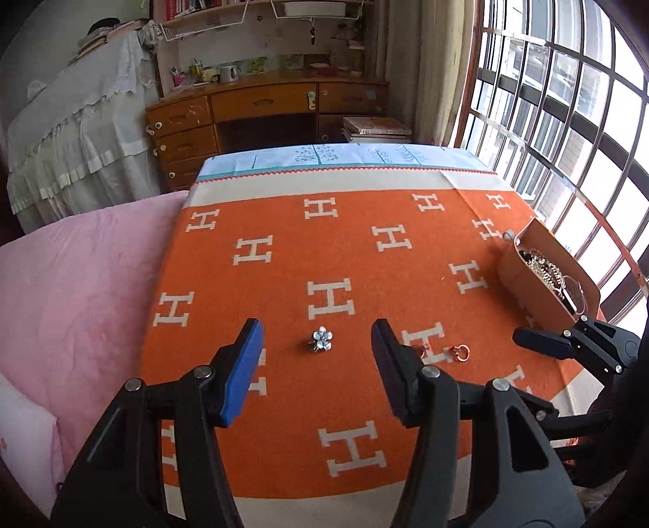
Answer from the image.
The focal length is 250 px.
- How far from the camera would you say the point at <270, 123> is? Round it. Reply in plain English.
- The camera is 112 cm from the point at <270, 123>.
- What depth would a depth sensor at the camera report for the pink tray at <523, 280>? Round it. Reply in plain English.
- Somewhere near 22 cm.
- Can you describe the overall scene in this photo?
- Black gripper arms reach over a bed-like surface covered with a patterned orange and cream cloth, where a few pieces of jewellery lie beside an open box. Pink bedding is on the left, and a wooden desk with drawers and shelves stands at the back. Bright daylight comes through a large curved window on the right.
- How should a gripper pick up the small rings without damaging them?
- Gently, with a light, precise pinch.
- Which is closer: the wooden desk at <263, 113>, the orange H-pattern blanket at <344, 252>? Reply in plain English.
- Going with the orange H-pattern blanket.
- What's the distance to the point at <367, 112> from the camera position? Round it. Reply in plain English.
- 106 cm or so.
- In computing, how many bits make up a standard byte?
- Eight bits.
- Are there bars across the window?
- Yes, dark bars cross it.
